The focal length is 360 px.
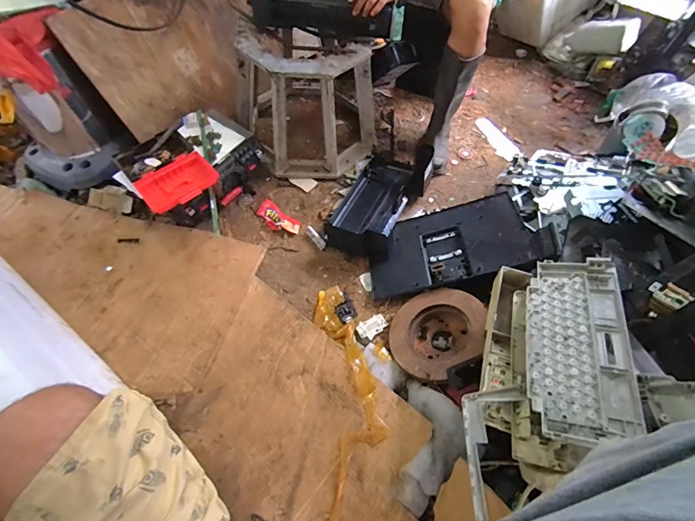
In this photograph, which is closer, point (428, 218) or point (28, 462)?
point (28, 462)

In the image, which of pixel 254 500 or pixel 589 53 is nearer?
pixel 254 500

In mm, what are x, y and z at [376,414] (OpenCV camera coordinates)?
(64, 342, 806)

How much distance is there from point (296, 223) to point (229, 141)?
12.92 inches

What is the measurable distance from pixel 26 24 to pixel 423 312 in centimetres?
120.2

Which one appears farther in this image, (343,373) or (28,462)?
(343,373)

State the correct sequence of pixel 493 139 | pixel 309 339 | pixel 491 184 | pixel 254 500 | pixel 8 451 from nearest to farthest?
pixel 8 451
pixel 254 500
pixel 309 339
pixel 491 184
pixel 493 139

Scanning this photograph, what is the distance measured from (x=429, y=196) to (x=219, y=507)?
102.1cm

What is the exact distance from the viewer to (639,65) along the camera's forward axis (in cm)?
135.0

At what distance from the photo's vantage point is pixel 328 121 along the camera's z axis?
109.1 cm

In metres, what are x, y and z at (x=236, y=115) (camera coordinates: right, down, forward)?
(-0.365, -0.477, 1.196)

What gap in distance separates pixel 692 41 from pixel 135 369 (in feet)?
6.336

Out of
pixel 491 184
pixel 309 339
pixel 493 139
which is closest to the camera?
pixel 309 339

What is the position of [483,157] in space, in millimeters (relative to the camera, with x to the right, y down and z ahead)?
(490, -372, 1312)

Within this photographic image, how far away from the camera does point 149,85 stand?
1.121m

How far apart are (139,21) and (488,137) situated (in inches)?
47.57

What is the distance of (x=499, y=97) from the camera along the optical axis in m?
1.470

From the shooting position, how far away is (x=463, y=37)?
1.007 metres

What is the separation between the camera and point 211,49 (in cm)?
124.2

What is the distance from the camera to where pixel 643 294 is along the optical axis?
0.714 metres

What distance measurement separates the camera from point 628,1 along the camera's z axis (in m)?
1.159

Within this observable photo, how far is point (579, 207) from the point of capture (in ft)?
3.089

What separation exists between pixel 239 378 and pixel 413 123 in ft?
3.585
